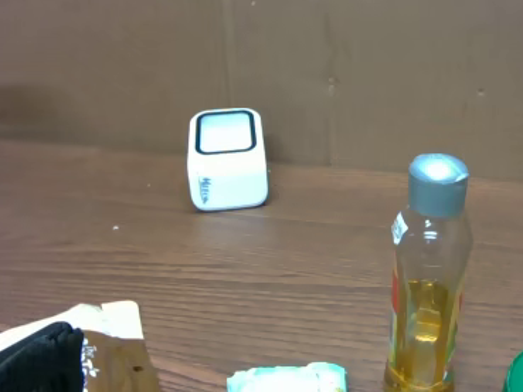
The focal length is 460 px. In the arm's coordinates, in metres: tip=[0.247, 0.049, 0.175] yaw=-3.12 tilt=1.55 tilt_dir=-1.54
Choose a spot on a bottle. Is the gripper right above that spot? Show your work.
Bottle: at (431, 229)
Going straight down, the gripper lands: below the image
Offset right in the image ≈ 0.053 m
Offset up in the image ≈ 0.137 m
Image right, in the arm's axes = (cos(yaw), sin(yaw)) = (cos(-3.12), sin(-3.12)) = (-1.000, -0.022)
Image up, in the arm's axes = (-sin(yaw), cos(yaw)) = (0.022, -1.000)
Move = offset right · image right + offset up · image up = 0.053 · (-1.000, -0.022) + 0.137 · (0.022, -1.000) = (-0.050, -0.138) m
Goal = tip + move = (0.247, 0.049) + (-0.050, -0.138) = (0.197, -0.089) m
Length of the move = √((-0.050)² + (-0.138)²) = 0.147 m
Lined up (within 0.02 m)? 0.147 ≥ 0.02, so no
